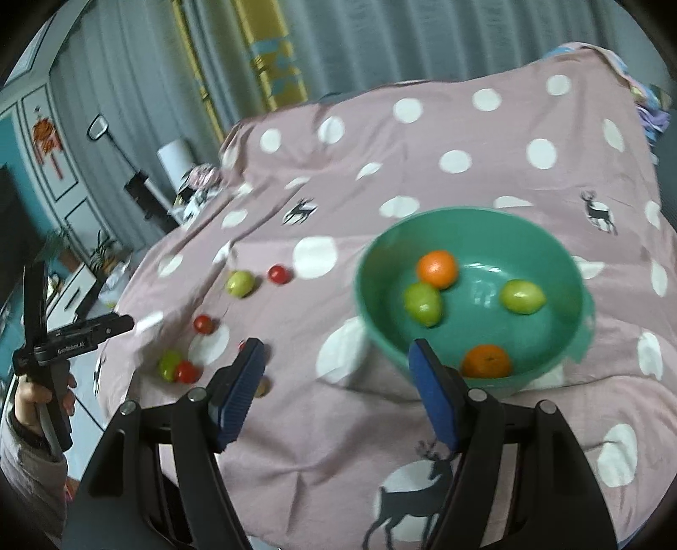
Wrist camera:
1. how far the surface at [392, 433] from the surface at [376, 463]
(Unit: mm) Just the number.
28
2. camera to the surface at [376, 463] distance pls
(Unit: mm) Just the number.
163
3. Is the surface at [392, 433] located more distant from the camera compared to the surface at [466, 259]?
no
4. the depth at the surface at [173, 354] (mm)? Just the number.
276
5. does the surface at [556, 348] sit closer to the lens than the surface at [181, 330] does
yes
